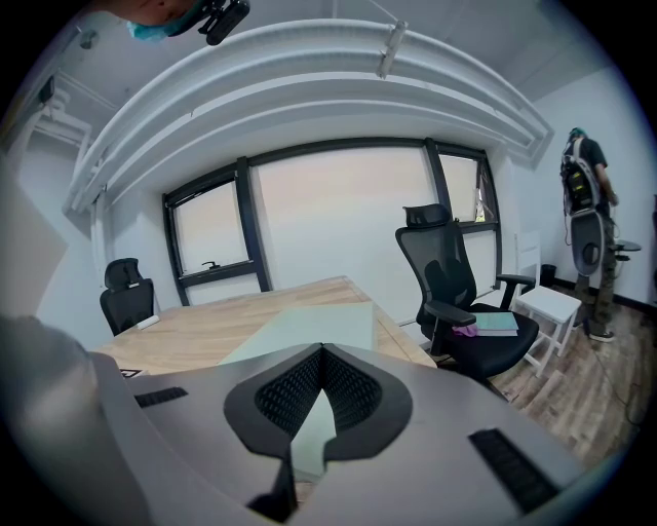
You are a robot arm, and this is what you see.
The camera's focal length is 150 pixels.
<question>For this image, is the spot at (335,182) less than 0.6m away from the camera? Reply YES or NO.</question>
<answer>NO.</answer>
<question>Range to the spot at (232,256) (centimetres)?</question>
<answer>113cm.</answer>
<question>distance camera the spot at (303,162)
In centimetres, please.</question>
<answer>107cm.</answer>
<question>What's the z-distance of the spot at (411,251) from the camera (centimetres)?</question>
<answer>80cm.</answer>
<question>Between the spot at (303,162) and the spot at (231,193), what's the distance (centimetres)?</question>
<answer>61cm.</answer>
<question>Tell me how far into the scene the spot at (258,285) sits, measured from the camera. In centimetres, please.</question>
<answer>115cm.</answer>
